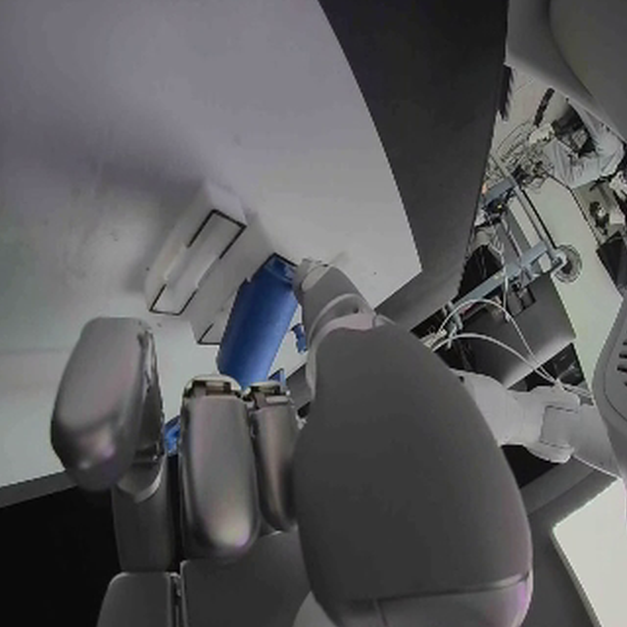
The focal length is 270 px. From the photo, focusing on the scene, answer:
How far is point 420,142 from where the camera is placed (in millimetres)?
143

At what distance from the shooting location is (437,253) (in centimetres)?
31.6

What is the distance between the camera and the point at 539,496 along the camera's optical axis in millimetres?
1723

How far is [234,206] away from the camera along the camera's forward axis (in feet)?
0.356

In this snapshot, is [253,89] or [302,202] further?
[302,202]

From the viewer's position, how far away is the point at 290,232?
0.150 metres

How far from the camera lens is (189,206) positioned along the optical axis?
0.336 ft

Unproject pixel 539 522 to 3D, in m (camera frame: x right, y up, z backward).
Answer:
(2.069, -1.390, -1.510)

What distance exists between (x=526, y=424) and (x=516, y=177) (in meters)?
2.297

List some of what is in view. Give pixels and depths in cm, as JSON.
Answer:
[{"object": "blue cylinder", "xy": [259, 320], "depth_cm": 13.0}]

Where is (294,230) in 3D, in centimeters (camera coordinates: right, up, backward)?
(-1.0, 3.8, -15.0)

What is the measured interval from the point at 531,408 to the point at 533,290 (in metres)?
1.099

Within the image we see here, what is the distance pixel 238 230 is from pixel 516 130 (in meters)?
2.329

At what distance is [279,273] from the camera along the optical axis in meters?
0.130

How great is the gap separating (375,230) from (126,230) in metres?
0.161

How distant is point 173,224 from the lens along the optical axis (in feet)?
0.341

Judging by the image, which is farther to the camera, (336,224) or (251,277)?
(336,224)
